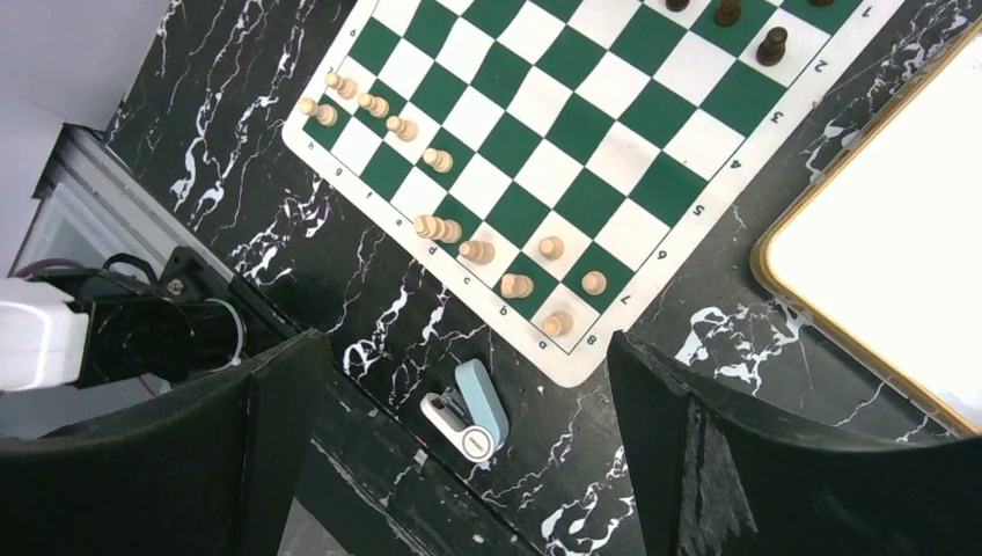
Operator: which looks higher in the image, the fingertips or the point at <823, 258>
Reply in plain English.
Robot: In the image, the point at <823, 258> appears higher than the fingertips.
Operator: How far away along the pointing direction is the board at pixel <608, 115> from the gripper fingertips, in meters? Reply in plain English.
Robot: To be level with the board at pixel <608, 115>, the gripper must still advance 0.225 m.
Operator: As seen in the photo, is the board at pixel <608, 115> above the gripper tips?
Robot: Yes.
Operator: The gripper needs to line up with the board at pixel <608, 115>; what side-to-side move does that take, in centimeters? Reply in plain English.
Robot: The TCP must translate sideways to align with the board at pixel <608, 115>, by 9.1 cm to the right.
